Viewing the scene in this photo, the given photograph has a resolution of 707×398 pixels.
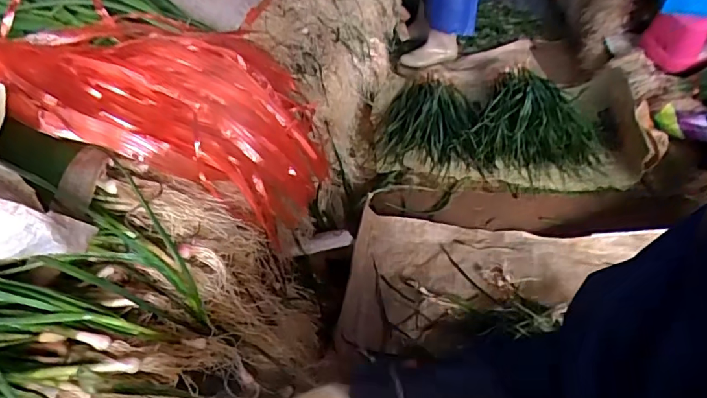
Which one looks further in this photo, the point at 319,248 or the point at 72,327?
the point at 319,248

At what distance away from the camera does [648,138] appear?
4.515ft

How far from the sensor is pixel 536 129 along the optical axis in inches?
57.97

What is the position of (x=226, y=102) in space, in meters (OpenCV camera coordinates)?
(-0.163, -0.125, 0.634)

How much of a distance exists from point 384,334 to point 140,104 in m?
0.61

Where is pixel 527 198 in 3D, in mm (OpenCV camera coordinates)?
(469, -1, 1328)

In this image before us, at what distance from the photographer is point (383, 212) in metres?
1.25

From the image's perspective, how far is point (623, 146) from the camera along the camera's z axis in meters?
1.47

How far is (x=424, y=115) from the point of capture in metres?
1.49

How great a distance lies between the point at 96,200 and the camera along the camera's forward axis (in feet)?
1.66

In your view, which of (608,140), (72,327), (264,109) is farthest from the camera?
(608,140)

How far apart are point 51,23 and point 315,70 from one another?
1.526 feet

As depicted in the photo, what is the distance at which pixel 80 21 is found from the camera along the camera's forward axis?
0.66 meters

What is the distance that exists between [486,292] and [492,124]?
0.64 m

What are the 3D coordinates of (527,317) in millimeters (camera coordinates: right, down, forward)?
(334, 228, 952)

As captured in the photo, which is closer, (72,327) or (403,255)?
(72,327)

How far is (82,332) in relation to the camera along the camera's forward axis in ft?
1.36

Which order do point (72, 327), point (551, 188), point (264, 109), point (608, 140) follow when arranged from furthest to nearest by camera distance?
point (608, 140)
point (551, 188)
point (264, 109)
point (72, 327)

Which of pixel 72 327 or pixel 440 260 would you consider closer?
pixel 72 327

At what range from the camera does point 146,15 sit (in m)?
0.65

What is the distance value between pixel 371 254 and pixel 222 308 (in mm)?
589

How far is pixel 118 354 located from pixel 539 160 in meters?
1.26

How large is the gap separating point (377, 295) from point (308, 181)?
0.41 metres
